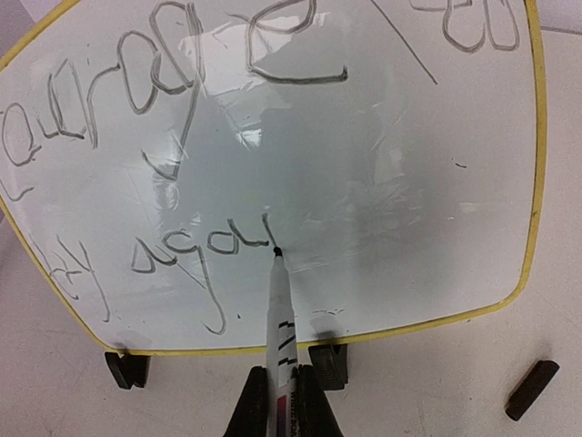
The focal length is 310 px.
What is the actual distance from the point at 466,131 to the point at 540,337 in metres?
0.148

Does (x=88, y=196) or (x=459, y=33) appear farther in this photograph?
(x=88, y=196)

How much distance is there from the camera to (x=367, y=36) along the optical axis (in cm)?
9.4

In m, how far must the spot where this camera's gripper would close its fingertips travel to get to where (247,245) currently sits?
0.065

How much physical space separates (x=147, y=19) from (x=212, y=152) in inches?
2.38

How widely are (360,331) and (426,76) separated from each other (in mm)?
134

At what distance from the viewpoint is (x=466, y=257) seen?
135 mm

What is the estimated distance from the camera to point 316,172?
0.400ft

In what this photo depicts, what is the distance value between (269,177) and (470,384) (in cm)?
16.7

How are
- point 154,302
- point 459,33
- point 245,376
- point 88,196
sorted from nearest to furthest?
point 459,33, point 88,196, point 154,302, point 245,376

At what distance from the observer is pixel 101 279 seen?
168 mm

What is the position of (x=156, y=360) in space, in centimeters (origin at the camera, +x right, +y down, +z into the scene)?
(-10.1, 11.2, 21.8)

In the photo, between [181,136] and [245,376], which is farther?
[245,376]

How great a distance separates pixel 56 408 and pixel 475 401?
35.7 cm

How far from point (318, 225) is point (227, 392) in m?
0.140

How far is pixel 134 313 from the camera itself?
0.181 metres

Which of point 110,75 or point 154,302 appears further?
point 154,302

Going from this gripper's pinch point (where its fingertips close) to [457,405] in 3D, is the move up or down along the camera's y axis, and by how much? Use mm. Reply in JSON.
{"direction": "down", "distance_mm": 59}

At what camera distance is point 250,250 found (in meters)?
0.144

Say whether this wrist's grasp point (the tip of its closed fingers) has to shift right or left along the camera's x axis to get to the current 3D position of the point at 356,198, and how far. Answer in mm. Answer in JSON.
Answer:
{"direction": "right", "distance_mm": 27}

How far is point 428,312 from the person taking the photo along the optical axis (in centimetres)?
15.7

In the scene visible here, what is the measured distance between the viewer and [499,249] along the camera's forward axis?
0.429 feet

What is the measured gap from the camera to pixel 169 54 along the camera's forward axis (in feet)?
0.336

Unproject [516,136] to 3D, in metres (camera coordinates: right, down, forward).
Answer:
(0.097, -0.034, 0.103)

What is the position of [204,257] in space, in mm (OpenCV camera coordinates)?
(-39, 19, 149)

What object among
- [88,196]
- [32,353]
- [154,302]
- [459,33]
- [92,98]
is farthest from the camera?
[32,353]

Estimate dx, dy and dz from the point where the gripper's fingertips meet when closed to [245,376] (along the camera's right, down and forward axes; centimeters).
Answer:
(-2.8, 5.5, 9.9)
